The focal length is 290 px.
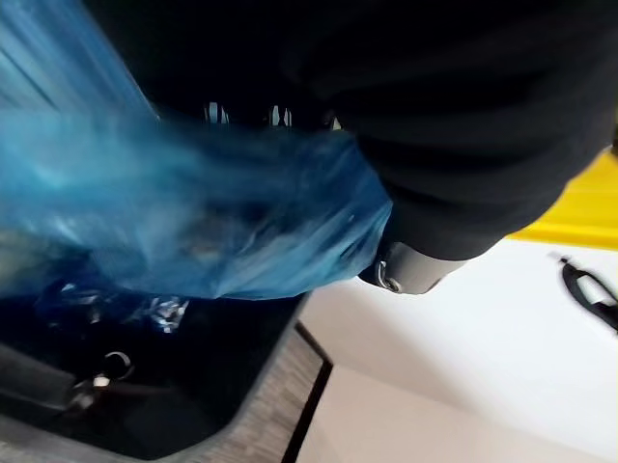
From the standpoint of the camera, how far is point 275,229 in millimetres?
126

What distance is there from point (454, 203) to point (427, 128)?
0.030 m

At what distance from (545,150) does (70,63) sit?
0.127 metres

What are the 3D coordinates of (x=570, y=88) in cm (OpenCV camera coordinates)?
(4.0, -2.4, 4.6)

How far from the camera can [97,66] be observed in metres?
0.086

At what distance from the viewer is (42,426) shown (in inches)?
6.15

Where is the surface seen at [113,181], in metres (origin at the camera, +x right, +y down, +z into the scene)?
(-0.077, -0.022, 0.110)

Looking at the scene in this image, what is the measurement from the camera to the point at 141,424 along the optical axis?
0.182 metres

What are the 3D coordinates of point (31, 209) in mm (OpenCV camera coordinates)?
(-138, -15, 141)

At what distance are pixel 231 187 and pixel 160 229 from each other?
0.036 meters

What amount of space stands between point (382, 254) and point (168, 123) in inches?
4.37

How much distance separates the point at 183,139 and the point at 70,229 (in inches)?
3.74

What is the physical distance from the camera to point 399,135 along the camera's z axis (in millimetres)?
72

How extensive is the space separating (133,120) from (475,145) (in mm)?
101

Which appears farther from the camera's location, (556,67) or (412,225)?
(412,225)

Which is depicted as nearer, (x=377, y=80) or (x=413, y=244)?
(x=377, y=80)

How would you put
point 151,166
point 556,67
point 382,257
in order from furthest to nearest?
point 382,257 → point 151,166 → point 556,67

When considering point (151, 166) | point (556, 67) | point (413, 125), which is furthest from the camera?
point (151, 166)

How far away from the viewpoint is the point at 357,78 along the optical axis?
2.45 inches

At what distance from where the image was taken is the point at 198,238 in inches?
4.73

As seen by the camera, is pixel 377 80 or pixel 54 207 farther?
pixel 54 207

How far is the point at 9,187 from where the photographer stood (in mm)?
131

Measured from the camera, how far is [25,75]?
92 millimetres
